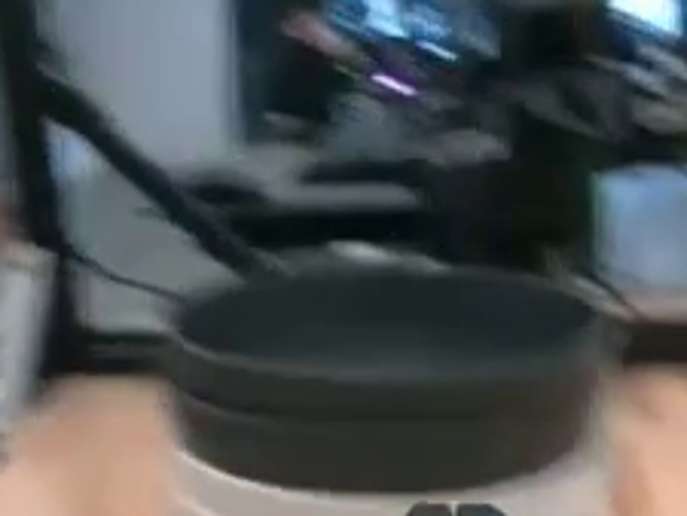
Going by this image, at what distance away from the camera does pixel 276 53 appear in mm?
4945

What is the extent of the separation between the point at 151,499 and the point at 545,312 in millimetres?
316

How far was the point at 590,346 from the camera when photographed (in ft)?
0.932

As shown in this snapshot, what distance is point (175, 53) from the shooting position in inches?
217.73

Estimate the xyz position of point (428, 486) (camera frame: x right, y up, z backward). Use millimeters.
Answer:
(23, -60, -254)

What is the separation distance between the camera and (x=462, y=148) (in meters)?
0.583

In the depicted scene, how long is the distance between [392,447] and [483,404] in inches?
1.05

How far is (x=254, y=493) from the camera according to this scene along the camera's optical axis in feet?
0.864

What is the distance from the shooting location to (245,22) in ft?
17.051

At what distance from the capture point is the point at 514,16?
60.5 cm

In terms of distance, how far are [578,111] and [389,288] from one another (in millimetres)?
226

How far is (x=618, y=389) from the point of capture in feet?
2.285

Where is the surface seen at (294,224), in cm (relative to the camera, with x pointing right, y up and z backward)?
(-5.7, 3.7, -119.6)

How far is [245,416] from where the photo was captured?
0.853 feet

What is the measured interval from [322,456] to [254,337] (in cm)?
10.1

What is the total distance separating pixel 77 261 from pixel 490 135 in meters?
0.375

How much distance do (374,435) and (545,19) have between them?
0.401m

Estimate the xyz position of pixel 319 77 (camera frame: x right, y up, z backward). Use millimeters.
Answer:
(-111, 851, -4906)
